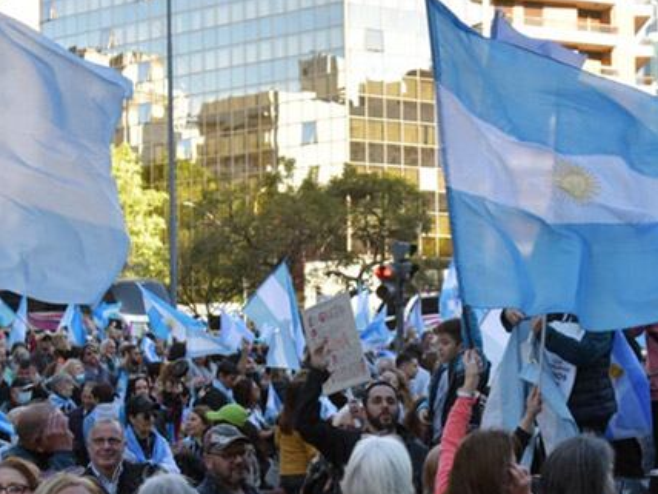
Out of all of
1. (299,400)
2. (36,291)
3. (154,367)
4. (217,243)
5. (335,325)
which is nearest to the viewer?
(36,291)

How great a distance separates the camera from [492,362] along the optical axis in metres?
11.2

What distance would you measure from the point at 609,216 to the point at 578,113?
53 cm

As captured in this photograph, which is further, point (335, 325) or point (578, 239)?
point (335, 325)

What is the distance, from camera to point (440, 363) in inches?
499

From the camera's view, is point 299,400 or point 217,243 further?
point 217,243

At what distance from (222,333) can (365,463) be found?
64.3ft

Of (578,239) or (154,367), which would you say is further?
(154,367)

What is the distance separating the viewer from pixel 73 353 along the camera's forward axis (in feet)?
70.7

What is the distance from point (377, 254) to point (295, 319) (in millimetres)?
48922

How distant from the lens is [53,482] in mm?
5073

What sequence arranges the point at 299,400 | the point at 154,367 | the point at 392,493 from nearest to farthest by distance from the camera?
the point at 392,493 < the point at 299,400 < the point at 154,367

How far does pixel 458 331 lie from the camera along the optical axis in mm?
12901

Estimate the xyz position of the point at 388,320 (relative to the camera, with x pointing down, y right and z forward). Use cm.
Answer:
(142, 114, 3044)

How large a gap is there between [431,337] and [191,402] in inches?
154

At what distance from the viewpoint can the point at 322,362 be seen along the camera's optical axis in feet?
34.8

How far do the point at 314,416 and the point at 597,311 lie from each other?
5.65ft

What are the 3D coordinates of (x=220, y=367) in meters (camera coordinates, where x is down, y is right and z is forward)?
(1.39, -1.25, 18.50)

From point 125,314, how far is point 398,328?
16.3 metres

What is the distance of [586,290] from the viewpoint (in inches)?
294

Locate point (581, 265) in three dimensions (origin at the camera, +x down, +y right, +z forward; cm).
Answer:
(9, 121, 755)

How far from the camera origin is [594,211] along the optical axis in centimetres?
759

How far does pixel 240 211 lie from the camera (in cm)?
6372
